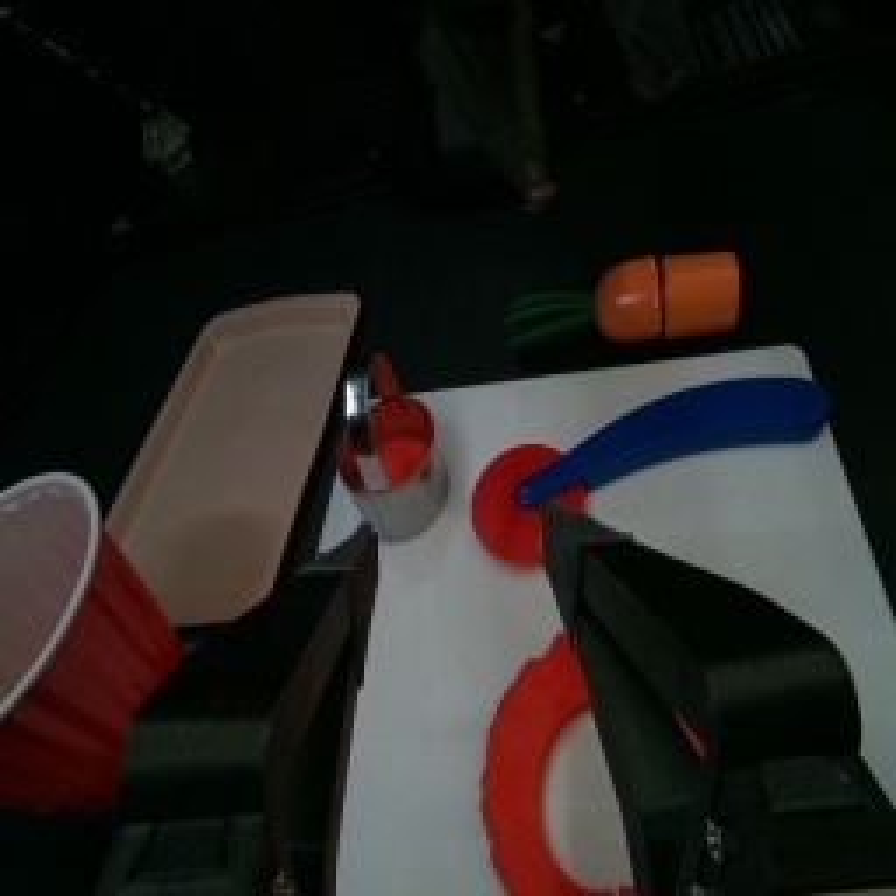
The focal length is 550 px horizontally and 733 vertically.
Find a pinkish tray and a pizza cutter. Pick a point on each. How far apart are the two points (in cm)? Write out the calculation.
Pinkish tray: pixel (208, 509), depth ≈ 36.2 cm
Pizza cutter: pixel (509, 495), depth ≈ 29.7 cm
Difference across the image ≈ 19.2 cm
Depth difference = 36.2 - 29.7 = 6.5 cm
Straight-line distance = √(difference across the image² + depth difference²) = √(19.2² + 6.5²) = 20.3 cm
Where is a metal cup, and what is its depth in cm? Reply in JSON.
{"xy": [393, 470], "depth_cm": 28.4}
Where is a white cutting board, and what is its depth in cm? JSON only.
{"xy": [453, 631], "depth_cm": 27.0}
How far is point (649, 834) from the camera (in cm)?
9.9
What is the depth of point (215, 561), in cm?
33.6
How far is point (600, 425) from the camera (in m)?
0.308
